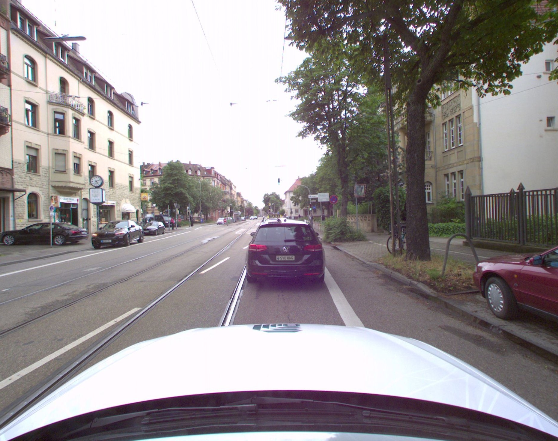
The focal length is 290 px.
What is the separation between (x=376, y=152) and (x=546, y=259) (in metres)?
14.2

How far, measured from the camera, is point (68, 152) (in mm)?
24203

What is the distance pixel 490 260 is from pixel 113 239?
18.1 meters

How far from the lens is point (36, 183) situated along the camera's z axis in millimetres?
22061

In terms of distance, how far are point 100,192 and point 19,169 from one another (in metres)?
5.28

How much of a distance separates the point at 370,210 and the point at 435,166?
645 centimetres

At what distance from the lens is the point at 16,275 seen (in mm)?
8771

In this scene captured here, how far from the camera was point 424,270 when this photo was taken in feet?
23.6

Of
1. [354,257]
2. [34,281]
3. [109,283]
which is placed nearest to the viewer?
[109,283]

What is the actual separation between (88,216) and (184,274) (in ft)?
89.0

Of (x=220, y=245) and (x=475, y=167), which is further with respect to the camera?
(x=475, y=167)

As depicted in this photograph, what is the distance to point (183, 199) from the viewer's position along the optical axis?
5870 cm

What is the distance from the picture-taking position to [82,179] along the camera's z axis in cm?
2602

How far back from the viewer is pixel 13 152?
20.0m

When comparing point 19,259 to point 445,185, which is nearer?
point 19,259

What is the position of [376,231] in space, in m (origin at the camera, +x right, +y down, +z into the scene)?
(7.48, 0.82, 22.61)

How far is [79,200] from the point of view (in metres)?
27.2

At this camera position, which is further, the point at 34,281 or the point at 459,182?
the point at 459,182

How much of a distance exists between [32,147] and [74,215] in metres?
7.13

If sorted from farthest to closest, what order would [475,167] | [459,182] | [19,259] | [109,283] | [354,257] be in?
1. [459,182]
2. [475,167]
3. [19,259]
4. [354,257]
5. [109,283]

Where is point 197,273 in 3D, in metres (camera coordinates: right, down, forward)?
(-2.24, 1.42, 7.97)

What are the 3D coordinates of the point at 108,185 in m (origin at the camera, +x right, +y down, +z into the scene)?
(-19.46, -3.97, 32.70)

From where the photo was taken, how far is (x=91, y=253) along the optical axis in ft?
48.0
